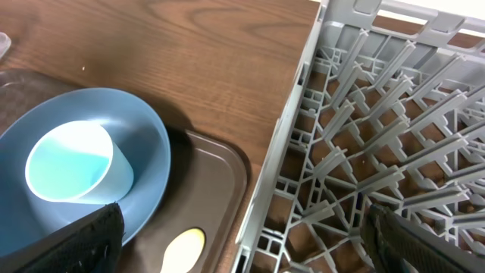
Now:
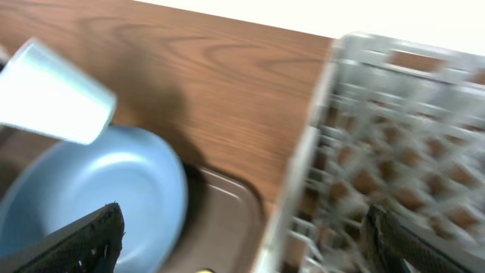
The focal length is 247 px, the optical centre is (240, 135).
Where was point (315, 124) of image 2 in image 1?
[301, 83]
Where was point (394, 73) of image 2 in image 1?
[377, 35]
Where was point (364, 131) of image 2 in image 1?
[346, 94]
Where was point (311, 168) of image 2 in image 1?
[295, 129]
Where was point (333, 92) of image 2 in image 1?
[316, 54]
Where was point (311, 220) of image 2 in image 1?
[297, 179]
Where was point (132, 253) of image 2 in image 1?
hidden
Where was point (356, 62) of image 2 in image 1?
[341, 24]
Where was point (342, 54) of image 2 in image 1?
[327, 15]
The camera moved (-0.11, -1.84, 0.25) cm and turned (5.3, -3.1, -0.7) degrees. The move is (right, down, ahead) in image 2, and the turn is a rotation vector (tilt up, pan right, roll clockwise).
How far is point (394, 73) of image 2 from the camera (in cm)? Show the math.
Same point in image 1: (377, 35)
Lens distortion: small
Corrected for the turn = (377, 35) rotated by (-5.3, 3.1, 0.7) degrees = (391, 60)
Disparity in y = 60 - 73 = -13 px
Pixels from centre = 60 - 135 = -75 px
Depth = (focal length * move down - pixels from centre * move ahead) / disparity = (247 * (-1.84) - (-75) * 0.25) / (-13) = (-454.48 - (-18.75)) / (-13) = -435.73 / (-13) = 33.5 cm
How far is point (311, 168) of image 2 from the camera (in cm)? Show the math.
Same point in image 1: (295, 129)
Lens distortion: small
Corrected for the turn = (295, 129) rotated by (-5.3, 3.1, 0.7) degrees = (309, 153)
Disparity in y = 153 - 168 = -15 px
Pixels from centre = 153 - 135 = 18 px
Depth = (focal length * move down - pixels from centre * move ahead) / disparity = (247 * (-1.84) - 18 * 0.25) / (-15) = (-454.48 - 4.5) / (-15) = -458.98 / (-15) = 30.6 cm
